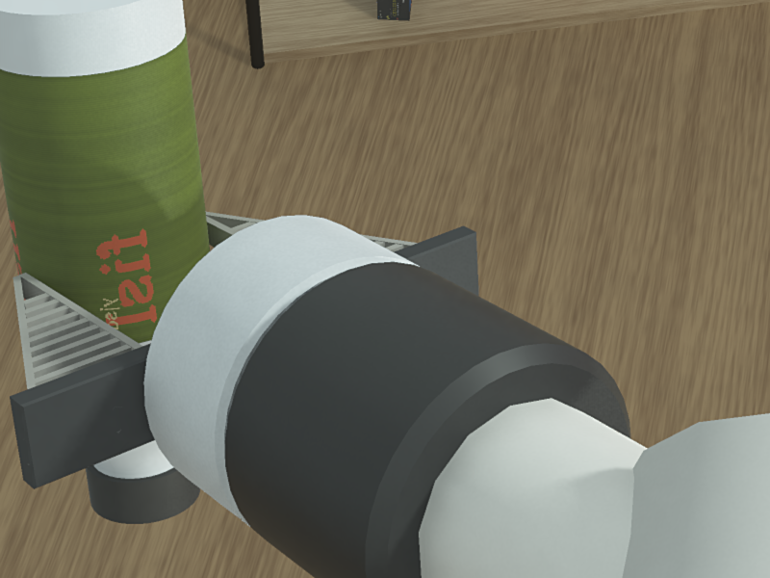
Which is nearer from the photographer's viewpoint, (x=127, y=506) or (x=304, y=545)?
(x=304, y=545)

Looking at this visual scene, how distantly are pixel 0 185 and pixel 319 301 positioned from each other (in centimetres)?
172.4

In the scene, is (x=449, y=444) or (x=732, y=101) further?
(x=732, y=101)

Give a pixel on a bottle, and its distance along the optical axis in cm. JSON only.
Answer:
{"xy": [105, 186], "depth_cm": 47.4}

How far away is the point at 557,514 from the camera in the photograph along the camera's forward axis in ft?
1.163

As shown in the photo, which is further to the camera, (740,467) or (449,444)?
(449,444)

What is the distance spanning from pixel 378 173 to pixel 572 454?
5.665ft

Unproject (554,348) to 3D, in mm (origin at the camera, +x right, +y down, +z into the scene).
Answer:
(33, 12, 386)

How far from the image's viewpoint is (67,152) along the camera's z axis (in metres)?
0.470

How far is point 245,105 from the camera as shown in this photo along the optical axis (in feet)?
7.064

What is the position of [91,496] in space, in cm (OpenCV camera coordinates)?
(-7.9, 5.6, 53.3)

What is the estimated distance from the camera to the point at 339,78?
2178 mm

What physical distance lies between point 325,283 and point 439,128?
1725 millimetres

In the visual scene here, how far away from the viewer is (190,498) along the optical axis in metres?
0.533

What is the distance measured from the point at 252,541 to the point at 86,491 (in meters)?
0.166

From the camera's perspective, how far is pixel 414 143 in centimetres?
211.2

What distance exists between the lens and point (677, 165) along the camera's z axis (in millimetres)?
2085

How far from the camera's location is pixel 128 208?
0.478 metres
